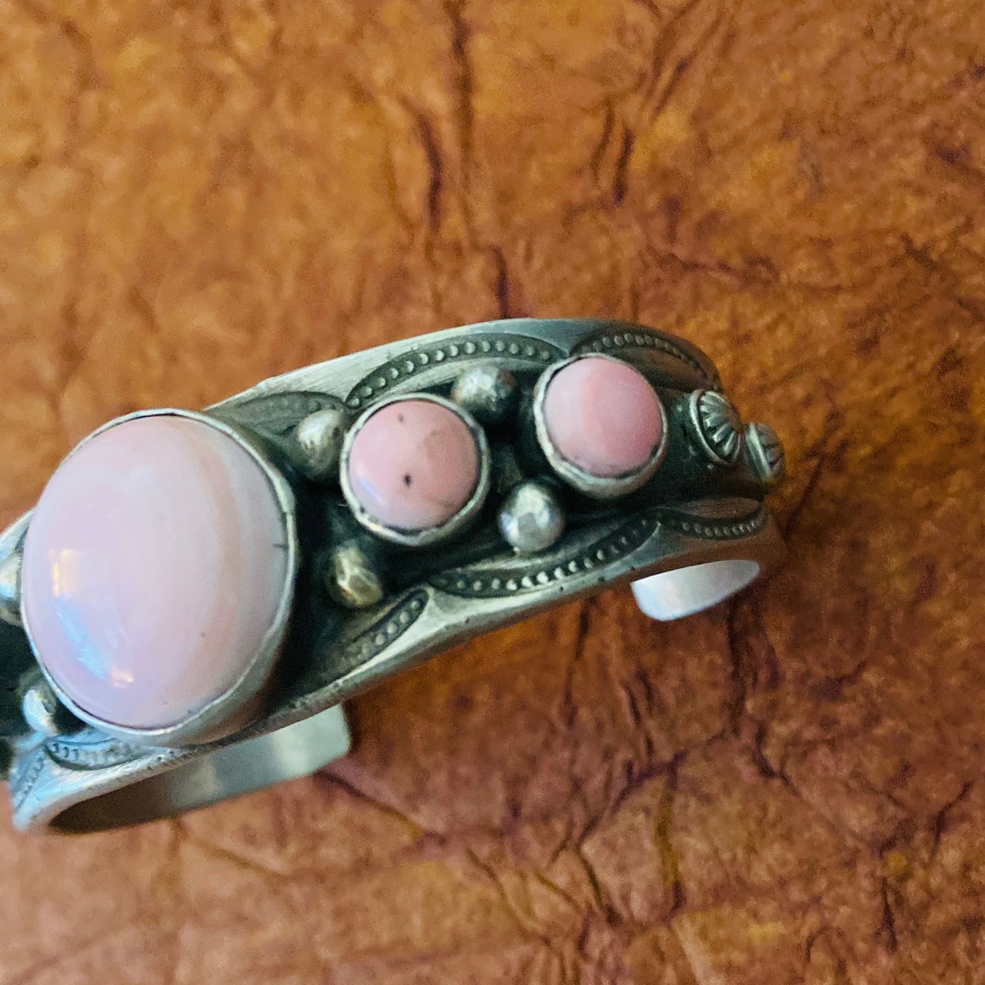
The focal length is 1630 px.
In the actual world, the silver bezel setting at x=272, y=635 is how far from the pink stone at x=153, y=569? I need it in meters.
0.009 m.
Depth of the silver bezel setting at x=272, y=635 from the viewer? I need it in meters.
0.105 m.
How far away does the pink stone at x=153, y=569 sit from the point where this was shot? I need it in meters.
0.103 m.
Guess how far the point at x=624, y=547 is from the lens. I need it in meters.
0.110 m.
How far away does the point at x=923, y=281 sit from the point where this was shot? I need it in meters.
0.141 m.
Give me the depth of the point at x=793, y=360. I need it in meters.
0.142 m.
